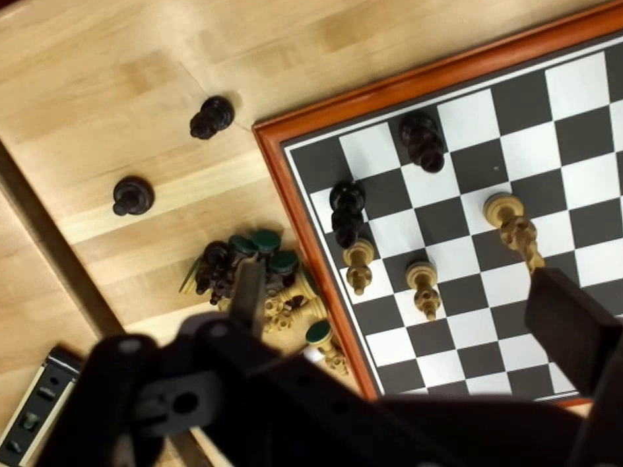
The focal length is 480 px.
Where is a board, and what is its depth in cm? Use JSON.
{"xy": [589, 131], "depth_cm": 37.0}
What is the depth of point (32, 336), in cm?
54.2
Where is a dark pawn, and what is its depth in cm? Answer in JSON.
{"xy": [422, 142], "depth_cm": 32.7}
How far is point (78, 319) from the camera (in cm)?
52.5
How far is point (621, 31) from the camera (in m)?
0.340
